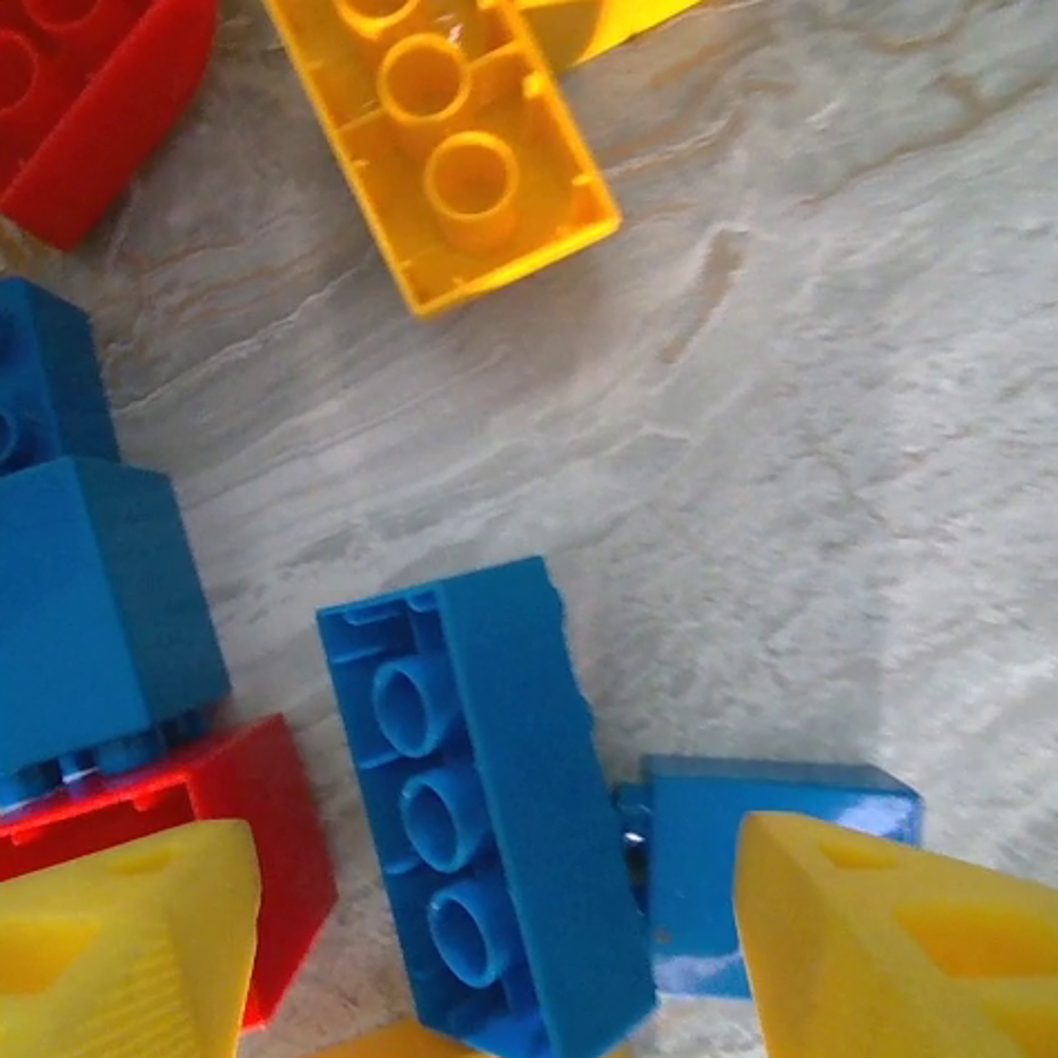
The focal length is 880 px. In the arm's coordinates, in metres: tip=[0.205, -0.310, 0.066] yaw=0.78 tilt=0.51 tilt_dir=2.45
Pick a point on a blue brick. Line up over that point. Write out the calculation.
Blue brick: at (464, 711)
Where the gripper would land: (497, 826)
Gap right in the picture ≈ -0.005 m
Gap up in the picture ≈ 0.013 m
Picture right, in the arm's axes = (cos(yaw), sin(yaw)) = (cos(0.78), sin(0.78)) = (0.711, 0.703)
Picture up, in the arm's axes = (-sin(yaw), cos(yaw)) = (-0.703, 0.711)
Move = gap right × picture right + gap up × picture up = -0.005 × (0.711, 0.703) + 0.013 × (-0.703, 0.711) = (-0.013, 0.006) m
New position = tip + move = (0.205, -0.310) + (-0.013, 0.006) = (0.192, -0.304) m
Length of the move = √((-0.013)² + 0.006²) = 0.014 m
Lined up before the move (within 0.02 m)? 0.014 < 0.02, so yes
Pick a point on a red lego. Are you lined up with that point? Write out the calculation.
Red lego: at (45, 99)
Where the gripper would land: (497, 826)
Gap right in the picture ≈ -0.067 m
Gap up in the picture ≈ 0.103 m
Picture right, in the arm's axes = (cos(yaw), sin(yaw)) = (cos(0.78), sin(0.78)) = (0.711, 0.703)
Picture up, in the arm's axes = (-sin(yaw), cos(yaw)) = (-0.703, 0.711)
Move = gap right × picture right + gap up × picture up = -0.067 × (0.711, 0.703) + 0.103 × (-0.703, 0.711) = (-0.120, 0.026) m
New position = tip + move = (0.205, -0.310) + (-0.120, 0.026) = (0.085, -0.284) m
Length of the move = √((-0.120)² + 0.026²) = 0.123 m
Lined up (within 0.02 m)? 0.123 ≥ 0.02, so no
